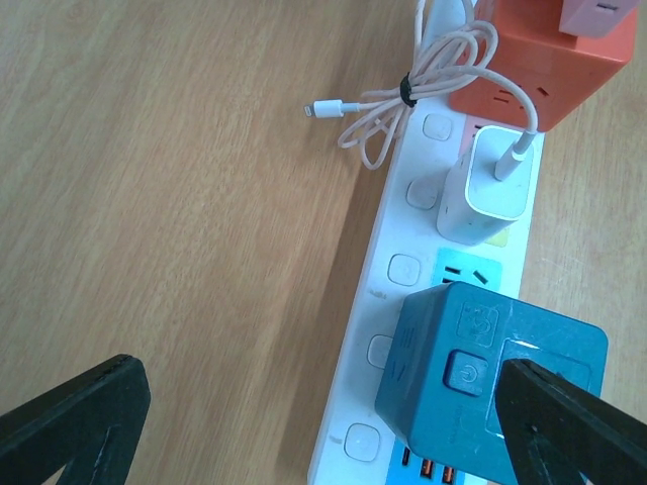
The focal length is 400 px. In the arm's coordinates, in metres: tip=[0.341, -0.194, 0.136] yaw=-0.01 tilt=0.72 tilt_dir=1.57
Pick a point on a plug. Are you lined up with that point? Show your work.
Plug: pixel (486, 192)
Going straight down, the gripper lands at: (324, 362)
Error right in the picture ≈ 0.067 m
Error up in the picture ≈ 0.071 m
Picture right, in the arm's axes = (cos(yaw), sin(yaw)) = (cos(-0.01), sin(-0.01)) = (1.000, -0.010)
Picture up, in the arm's axes = (-sin(yaw), cos(yaw)) = (0.010, 1.000)
Move = error right * picture right + error up * picture up = 0.067 * (1.000, -0.010) + 0.071 * (0.010, 1.000) = (0.068, 0.070) m
Target = tip + move = (0.341, -0.194) + (0.068, 0.070) = (0.409, -0.124) m
Distance to move = sqrt(0.068^2 + 0.070^2) = 0.098 m
Lined up (within 0.02 m)? 0.098 >= 0.02, so no
